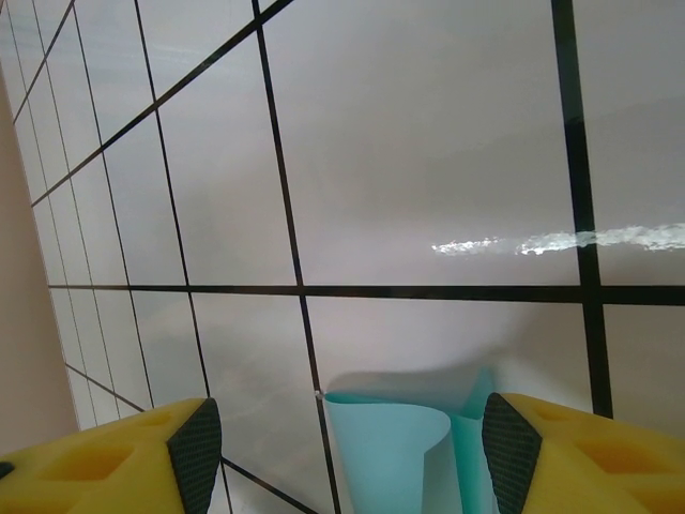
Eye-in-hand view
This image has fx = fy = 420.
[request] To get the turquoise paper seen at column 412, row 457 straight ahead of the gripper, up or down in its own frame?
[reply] Move down.
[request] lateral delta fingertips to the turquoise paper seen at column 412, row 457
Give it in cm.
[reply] Looks like 2.0 centimeters to the right.
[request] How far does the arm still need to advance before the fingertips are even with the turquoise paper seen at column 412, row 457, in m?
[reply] Still 0.025 meters.
